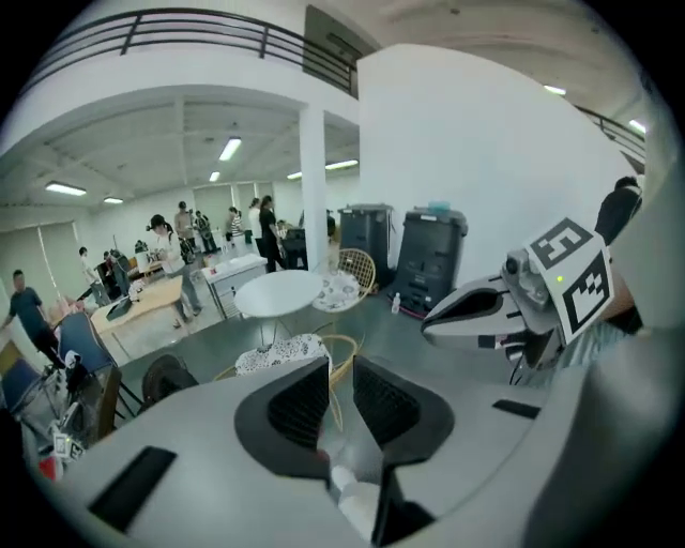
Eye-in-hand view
Operator: Does this frame include the round white table?
Robot: Yes.
Operator: Where in the image can you see a chair?
Robot: (280, 354)
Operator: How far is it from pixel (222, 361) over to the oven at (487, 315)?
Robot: I can't answer that: there isn't an oven in the photo.
